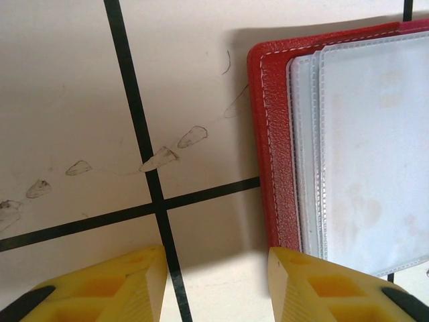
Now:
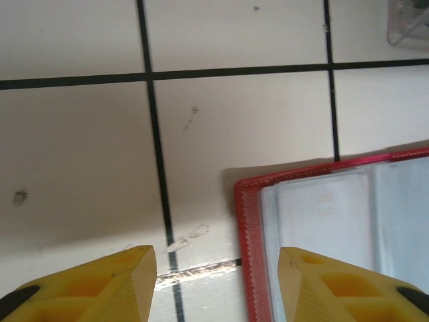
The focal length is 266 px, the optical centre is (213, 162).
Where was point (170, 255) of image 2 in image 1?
[149, 175]
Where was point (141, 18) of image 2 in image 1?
out of view
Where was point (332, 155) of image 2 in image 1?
[400, 11]
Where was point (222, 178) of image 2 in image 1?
[228, 47]
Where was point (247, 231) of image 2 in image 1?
[268, 131]
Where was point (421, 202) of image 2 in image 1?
out of view
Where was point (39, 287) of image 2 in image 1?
on the gripper
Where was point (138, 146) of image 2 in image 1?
out of view
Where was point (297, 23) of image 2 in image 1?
out of view
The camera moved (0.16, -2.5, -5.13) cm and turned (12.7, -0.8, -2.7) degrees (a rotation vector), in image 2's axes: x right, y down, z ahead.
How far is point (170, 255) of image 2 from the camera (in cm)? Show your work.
Match in image 1: (149, 175)
Lens distortion: small
Corrected for the turn = (149, 175) rotated by (-12.7, 0.8, 2.7) degrees = (149, 232)
Parallax in y = 232 - 255 = -23 px
Pixels from centre = 232 - 162 = 70 px
Depth = (focal length · move down - pixels from centre · move ahead) / parallax = (266 · (-2.5) - 70 · (-5.13)) / (-23) = (-665 - (-359.1)) / (-23) = -305.9 / (-23) = 13.3 cm
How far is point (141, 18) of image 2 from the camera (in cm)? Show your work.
Match in image 1: out of view, so can't triangulate
Depth ≈ 12.4 cm
